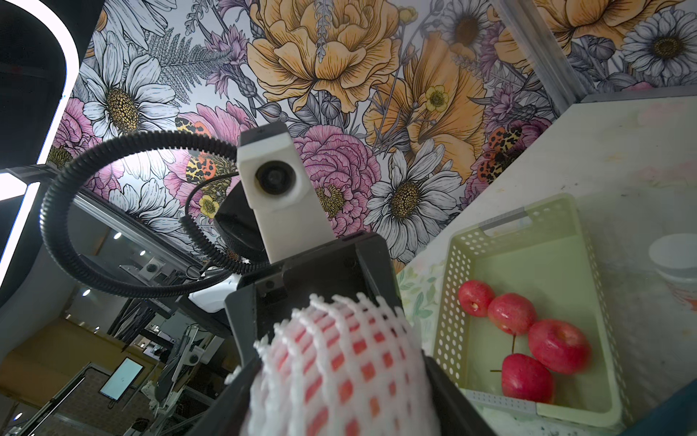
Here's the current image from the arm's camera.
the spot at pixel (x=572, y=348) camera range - 29 centimetres
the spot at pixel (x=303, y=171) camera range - 15 centimetres
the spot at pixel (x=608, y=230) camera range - 38 centimetres
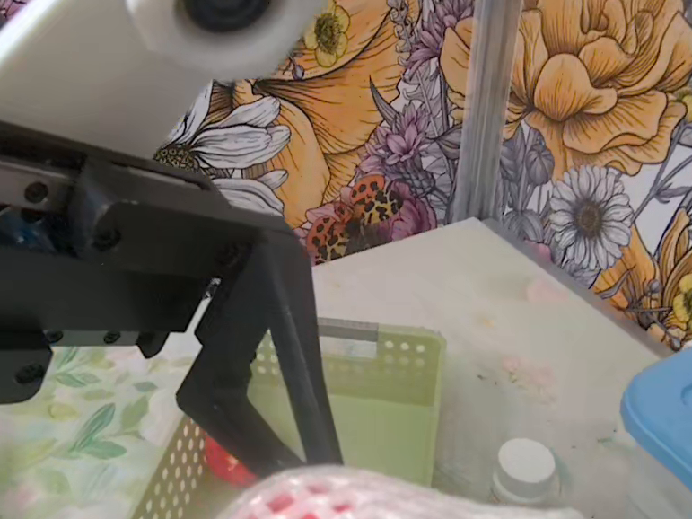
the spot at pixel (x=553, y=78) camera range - 78 centimetres
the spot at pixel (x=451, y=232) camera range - 87 centimetres
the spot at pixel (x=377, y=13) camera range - 76 centimetres
